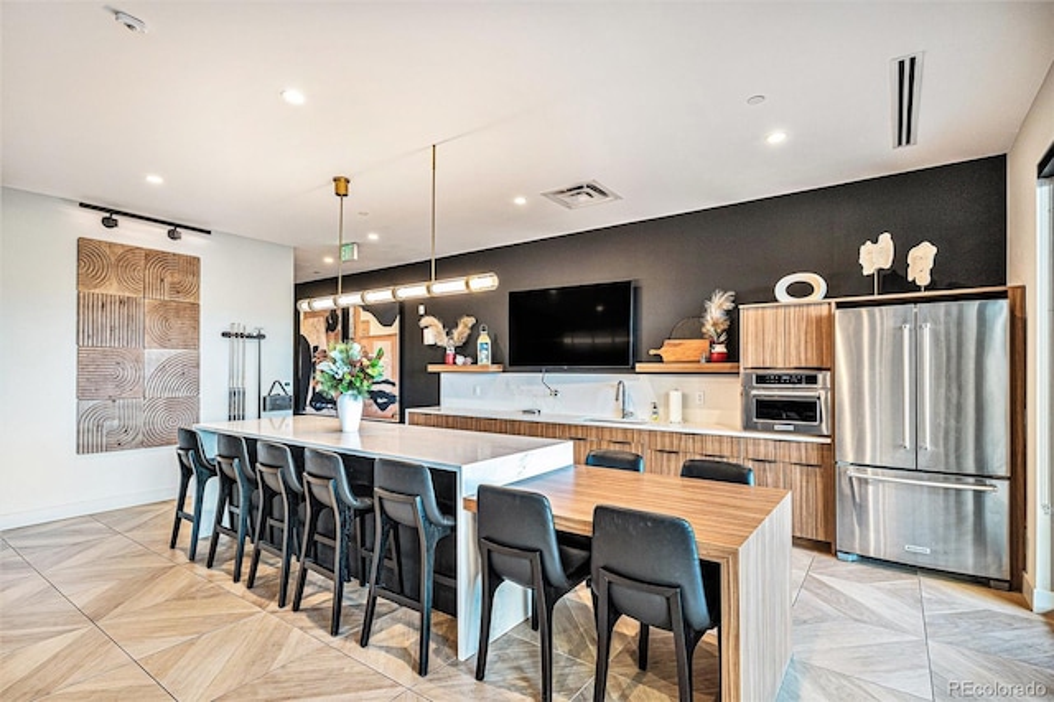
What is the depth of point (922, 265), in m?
3.748
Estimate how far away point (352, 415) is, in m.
3.830
